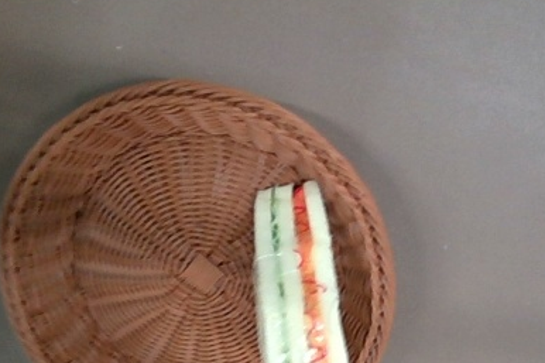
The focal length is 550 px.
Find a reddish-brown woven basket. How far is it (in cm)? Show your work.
Location: (126, 229)
Edge pixels: (4, 205), (388, 333)
Size in the image = sqrt((388 - 4)^2 + (333 - 205)^2) = 405 px
Real size ≈ 28.6 cm
Distance = focal length * real size / size in the image = 550 * 28.6 / 405 = 38.8 cm
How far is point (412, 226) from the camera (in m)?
0.42
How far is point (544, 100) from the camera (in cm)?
38.5
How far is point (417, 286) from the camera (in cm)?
43.6
